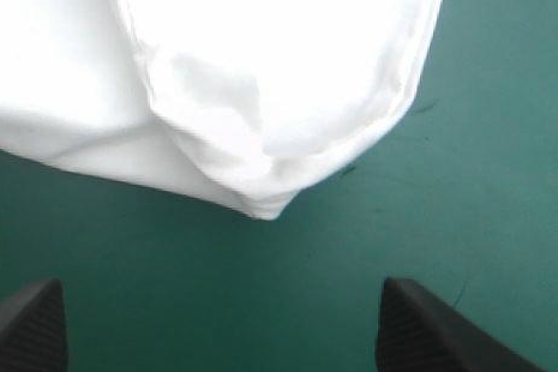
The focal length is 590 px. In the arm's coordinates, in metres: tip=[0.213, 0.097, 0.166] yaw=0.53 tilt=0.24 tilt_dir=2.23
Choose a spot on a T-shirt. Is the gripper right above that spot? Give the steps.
T-shirt: pixel (285, 27)
Where the gripper would land: (222, 224)
Gap right in the picture ≈ 0.018 m
Gap up in the picture ≈ 0.069 m
Picture right, in the arm's axes = (cos(yaw), sin(yaw)) = (cos(0.53), sin(0.53)) = (0.863, 0.506)
Picture up, in the arm's axes = (-sin(yaw), cos(yaw)) = (-0.506, 0.863)
Move = gap right × picture right + gap up × picture up = 0.018 × (0.863, 0.506) + 0.069 × (-0.506, 0.863) = (-0.019, 0.069) m
New position = tip + move = (0.213, 0.097) + (-0.019, 0.069) = (0.194, 0.166) m
Length of the move = √((-0.019)² + 0.069²) = 0.072 m
Lined up (within 0.02 m)? 0.072 ≥ 0.02, so no
